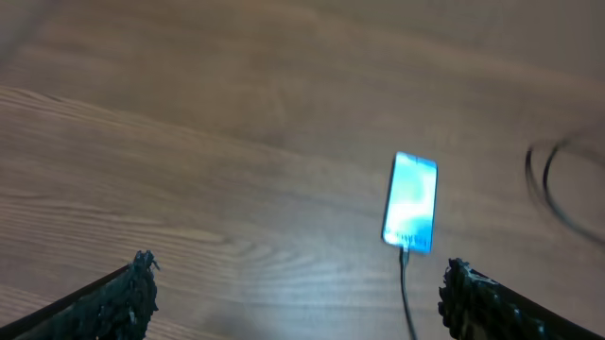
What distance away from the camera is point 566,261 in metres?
0.49

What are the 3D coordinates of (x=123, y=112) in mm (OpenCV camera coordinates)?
(-302, -97, 511)

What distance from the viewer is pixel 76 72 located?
0.54 meters

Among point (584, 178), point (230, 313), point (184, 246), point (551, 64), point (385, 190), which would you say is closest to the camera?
point (230, 313)

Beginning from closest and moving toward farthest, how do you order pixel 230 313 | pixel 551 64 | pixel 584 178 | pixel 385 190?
pixel 230 313
pixel 385 190
pixel 584 178
pixel 551 64

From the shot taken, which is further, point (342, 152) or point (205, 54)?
point (205, 54)

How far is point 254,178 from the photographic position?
0.49 m

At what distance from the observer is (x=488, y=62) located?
674 mm

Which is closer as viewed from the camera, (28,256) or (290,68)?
(28,256)

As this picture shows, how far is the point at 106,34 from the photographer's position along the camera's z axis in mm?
580

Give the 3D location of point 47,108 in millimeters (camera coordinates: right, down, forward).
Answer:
(-419, -102, 498)

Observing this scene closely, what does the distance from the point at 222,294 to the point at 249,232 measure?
89 mm

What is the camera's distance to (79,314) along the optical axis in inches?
2.60

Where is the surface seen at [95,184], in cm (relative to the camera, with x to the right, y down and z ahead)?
(-30.8, 2.1, 45.2)

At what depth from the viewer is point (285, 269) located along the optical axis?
0.43 m

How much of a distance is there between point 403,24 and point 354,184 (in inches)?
16.38

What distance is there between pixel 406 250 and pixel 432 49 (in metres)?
0.46

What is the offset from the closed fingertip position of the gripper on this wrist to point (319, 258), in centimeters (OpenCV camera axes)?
(2.5, 9.3, 34.9)

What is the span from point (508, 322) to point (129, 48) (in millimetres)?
679

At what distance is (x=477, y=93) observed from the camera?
2.062ft

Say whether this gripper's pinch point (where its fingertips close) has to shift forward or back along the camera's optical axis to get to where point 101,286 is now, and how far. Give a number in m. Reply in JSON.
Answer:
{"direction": "back", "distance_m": 0.021}

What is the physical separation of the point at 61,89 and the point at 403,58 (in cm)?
64.4

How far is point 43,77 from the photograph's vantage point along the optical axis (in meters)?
0.52

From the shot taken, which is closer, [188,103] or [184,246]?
[184,246]

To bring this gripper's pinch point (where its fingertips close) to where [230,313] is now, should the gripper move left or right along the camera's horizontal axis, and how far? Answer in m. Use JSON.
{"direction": "left", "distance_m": 0.095}

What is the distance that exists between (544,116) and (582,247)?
26.9 centimetres

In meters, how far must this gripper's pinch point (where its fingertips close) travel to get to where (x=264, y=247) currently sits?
0.36
